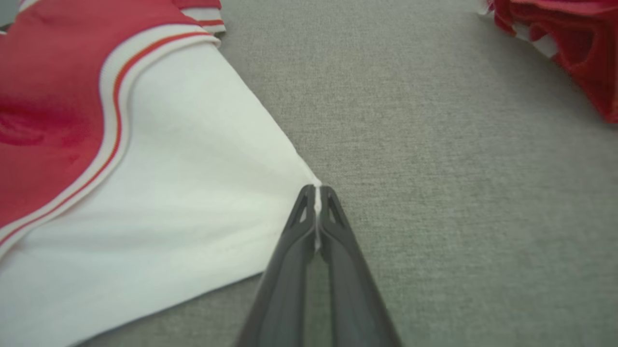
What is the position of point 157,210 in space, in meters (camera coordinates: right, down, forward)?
(-0.068, 0.017, 0.105)

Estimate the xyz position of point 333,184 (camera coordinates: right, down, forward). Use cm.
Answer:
(1.1, 0.6, 10.8)

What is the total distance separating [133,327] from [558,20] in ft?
0.872

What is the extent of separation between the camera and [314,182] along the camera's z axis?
10.8cm

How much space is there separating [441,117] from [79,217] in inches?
7.32

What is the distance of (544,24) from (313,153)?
6.91 inches

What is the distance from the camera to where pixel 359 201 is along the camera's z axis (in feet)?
0.340

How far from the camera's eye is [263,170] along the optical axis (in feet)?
0.369

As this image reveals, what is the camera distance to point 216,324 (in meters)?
0.083

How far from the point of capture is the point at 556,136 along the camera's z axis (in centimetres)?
12.0

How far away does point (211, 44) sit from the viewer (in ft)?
0.536

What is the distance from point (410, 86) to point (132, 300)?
173mm

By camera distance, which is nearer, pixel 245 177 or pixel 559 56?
pixel 245 177

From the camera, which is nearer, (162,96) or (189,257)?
(189,257)

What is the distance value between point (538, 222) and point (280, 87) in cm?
14.6

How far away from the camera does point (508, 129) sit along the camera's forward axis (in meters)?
0.123

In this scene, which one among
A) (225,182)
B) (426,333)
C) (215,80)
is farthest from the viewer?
(215,80)

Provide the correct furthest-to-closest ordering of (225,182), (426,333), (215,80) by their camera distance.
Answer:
(215,80)
(225,182)
(426,333)

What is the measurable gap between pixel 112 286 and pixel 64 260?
0.027 meters

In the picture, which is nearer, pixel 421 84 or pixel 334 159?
pixel 334 159

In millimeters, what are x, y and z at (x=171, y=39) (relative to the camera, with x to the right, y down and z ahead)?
(-85, -82, 143)

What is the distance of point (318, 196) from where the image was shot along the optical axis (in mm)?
94

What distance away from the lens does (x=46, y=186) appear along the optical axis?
4.36 inches
